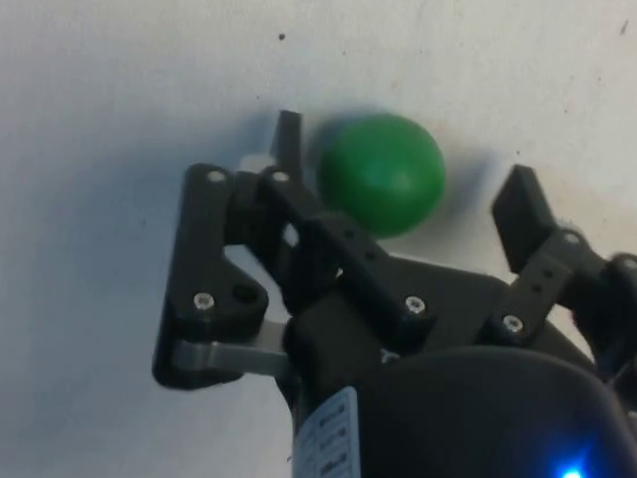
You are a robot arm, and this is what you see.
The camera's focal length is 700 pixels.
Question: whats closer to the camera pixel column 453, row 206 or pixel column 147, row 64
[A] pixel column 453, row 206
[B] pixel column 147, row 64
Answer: B

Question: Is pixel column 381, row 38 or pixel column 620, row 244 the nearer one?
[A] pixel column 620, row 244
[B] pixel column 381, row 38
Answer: B

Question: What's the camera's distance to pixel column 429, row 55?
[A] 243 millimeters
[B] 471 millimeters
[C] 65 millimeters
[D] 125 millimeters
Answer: A

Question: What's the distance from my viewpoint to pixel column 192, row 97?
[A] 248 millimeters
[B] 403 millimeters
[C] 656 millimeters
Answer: A

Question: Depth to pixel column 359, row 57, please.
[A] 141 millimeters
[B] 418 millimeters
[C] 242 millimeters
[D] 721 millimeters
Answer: C

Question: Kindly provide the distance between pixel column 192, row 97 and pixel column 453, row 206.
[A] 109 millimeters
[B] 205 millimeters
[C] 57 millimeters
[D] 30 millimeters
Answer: A

